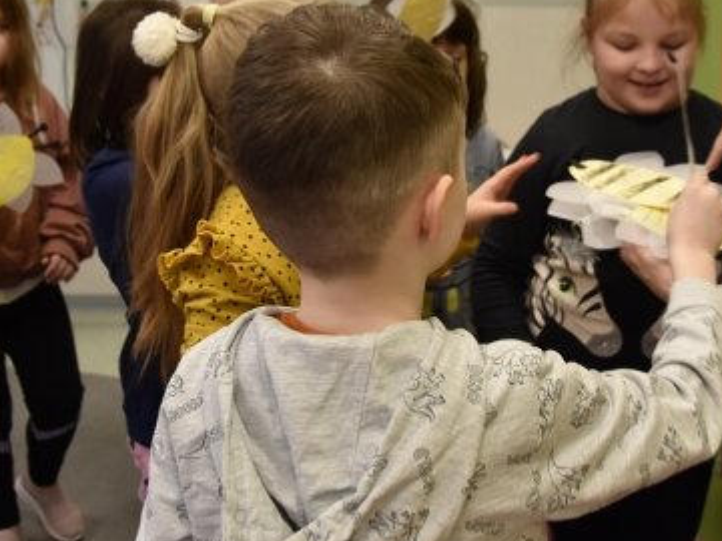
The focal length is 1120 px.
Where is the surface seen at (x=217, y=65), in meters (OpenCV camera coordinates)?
(-0.18, -0.26, 1.40)

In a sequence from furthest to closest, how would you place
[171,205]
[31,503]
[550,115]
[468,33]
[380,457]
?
[31,503], [468,33], [550,115], [171,205], [380,457]

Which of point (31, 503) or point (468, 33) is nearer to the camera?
point (468, 33)

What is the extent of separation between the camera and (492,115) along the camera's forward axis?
150 inches

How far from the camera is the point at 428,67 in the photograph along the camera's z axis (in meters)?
0.94

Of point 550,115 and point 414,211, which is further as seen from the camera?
point 550,115

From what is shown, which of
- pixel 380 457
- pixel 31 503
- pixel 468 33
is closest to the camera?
pixel 380 457

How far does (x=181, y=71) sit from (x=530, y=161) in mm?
458

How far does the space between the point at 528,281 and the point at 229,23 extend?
2.03 feet

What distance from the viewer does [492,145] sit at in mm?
2449

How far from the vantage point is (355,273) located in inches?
37.1

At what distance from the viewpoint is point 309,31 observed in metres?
0.93

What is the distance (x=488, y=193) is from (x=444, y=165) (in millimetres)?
444

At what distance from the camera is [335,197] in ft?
2.99

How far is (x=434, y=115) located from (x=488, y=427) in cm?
26

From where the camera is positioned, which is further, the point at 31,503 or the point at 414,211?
the point at 31,503

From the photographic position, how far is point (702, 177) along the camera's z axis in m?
1.20

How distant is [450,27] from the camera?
2.29 metres

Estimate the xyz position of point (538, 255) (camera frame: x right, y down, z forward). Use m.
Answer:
(0.27, -0.02, 1.69)

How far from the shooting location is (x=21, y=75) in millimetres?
2335

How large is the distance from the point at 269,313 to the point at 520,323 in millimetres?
729

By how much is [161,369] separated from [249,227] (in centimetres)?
40

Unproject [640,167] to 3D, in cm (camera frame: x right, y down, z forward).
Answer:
(38, -14, 150)
